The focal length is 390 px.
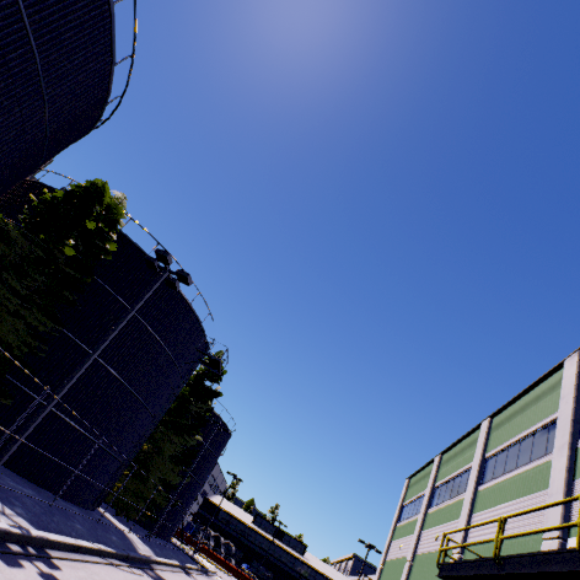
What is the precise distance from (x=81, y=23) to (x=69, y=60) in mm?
1056

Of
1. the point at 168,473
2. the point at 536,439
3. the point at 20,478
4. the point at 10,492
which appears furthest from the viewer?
the point at 168,473

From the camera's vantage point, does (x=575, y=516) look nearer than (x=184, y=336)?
Yes

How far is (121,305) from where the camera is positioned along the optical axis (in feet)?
67.5

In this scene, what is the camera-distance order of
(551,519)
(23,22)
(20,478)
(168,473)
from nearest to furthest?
1. (23,22)
2. (551,519)
3. (20,478)
4. (168,473)

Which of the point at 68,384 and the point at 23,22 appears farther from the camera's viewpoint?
the point at 68,384

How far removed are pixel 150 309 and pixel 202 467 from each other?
25.2 metres

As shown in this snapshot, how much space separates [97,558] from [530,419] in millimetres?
18668

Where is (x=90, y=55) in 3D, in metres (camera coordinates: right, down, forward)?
(-6.31, -7.30, 11.86)

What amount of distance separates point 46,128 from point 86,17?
3519mm

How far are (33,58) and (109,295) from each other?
41.0 ft

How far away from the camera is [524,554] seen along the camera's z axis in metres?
8.56

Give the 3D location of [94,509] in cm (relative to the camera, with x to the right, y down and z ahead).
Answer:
(-1177, 1308, 2204)

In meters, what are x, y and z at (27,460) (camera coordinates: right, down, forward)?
(-12.15, 7.86, 16.78)

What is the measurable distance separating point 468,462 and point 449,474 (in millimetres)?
3096

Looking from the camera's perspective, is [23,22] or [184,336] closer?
[23,22]

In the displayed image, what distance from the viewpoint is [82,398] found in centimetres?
1879

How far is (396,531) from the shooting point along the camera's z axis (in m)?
33.2

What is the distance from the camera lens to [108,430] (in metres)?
20.3

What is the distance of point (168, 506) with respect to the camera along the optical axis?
98.7 ft

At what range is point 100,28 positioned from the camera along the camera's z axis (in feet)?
38.0

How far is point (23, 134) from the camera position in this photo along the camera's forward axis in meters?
11.3

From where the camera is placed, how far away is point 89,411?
19.1 metres
